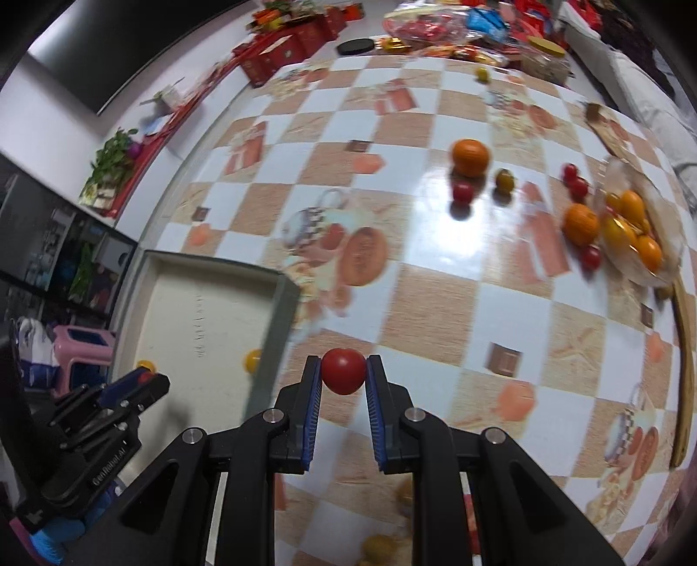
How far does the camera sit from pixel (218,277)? 243 mm
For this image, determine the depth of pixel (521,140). 203 mm
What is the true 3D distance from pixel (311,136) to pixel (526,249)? 263 mm
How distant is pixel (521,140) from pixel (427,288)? 208 mm
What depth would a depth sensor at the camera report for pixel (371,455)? 167 mm
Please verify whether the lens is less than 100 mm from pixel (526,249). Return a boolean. False
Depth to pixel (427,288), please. 192 mm
